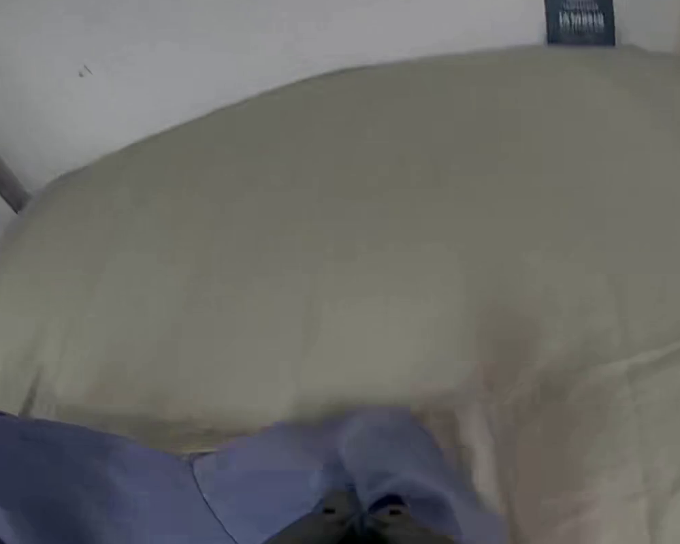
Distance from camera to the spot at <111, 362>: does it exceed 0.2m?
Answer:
yep
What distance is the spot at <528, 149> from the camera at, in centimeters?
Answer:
about 42.6cm
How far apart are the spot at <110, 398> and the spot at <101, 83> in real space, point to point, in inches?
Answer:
about 40.0in
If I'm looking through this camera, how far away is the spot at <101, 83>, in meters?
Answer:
about 0.935m
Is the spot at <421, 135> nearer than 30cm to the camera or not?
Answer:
nope
